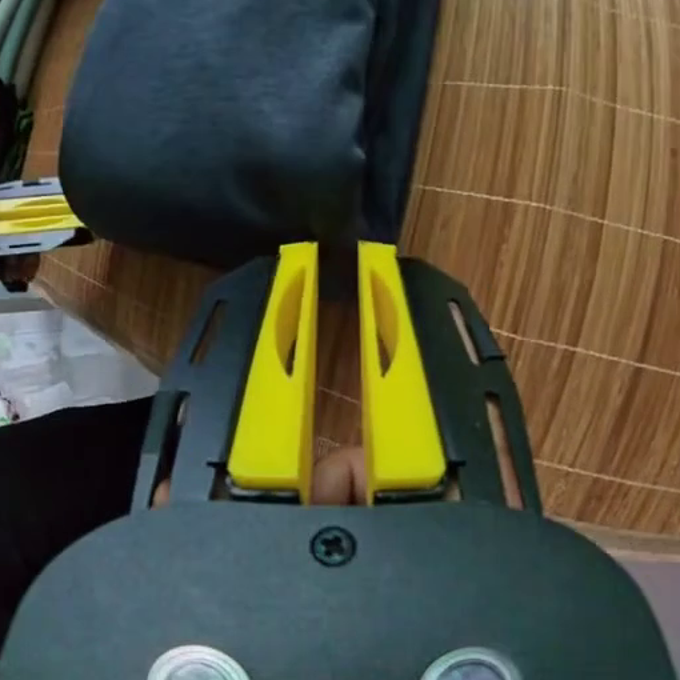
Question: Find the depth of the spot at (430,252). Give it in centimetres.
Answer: 21.0

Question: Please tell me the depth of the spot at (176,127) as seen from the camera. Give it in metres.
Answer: 0.165

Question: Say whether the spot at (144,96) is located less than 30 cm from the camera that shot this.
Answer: yes

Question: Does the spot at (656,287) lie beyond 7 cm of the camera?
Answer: yes

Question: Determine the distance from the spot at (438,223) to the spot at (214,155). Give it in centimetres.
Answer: 13.1

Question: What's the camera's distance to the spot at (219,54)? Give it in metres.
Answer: 0.150

